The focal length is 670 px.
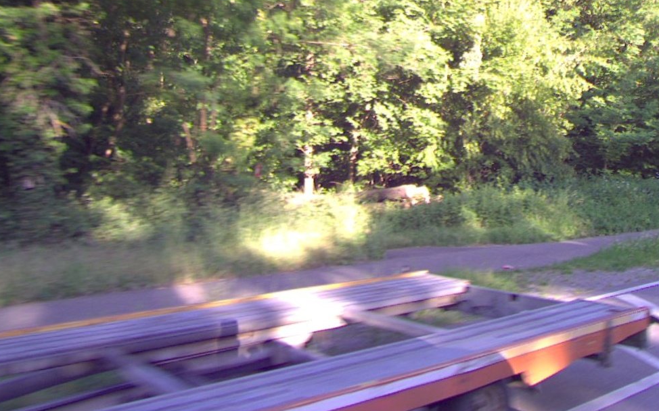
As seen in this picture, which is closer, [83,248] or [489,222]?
[83,248]

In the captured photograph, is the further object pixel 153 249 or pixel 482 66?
pixel 482 66

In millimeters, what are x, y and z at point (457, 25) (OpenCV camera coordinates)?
(3819, -5151, 19509)

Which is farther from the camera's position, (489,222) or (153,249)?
(489,222)

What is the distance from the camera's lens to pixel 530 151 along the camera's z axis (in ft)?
65.4

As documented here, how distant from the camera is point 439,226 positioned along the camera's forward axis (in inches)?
562

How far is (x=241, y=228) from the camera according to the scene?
10.9 metres

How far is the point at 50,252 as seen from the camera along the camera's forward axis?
929 cm

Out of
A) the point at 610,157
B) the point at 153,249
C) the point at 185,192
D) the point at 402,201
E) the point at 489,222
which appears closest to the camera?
the point at 153,249

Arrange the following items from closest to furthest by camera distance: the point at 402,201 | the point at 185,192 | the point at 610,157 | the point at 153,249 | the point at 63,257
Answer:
the point at 63,257, the point at 153,249, the point at 185,192, the point at 402,201, the point at 610,157

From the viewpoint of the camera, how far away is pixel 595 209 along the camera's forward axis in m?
15.8

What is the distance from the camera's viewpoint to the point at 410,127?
2146cm

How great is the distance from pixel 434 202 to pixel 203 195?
5.88m

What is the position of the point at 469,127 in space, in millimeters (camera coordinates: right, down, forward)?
(4098, -2209, 19384)

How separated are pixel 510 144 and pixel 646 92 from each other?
22.9 ft

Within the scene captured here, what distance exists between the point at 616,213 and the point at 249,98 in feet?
31.8

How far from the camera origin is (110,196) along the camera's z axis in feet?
44.7

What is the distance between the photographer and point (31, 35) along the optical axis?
969 centimetres

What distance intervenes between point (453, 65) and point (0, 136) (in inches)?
612

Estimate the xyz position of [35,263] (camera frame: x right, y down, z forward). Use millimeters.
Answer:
(-3606, 674, 8445)

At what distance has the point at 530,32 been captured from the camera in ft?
66.4

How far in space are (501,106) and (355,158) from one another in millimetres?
6184

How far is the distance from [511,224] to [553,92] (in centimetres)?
987
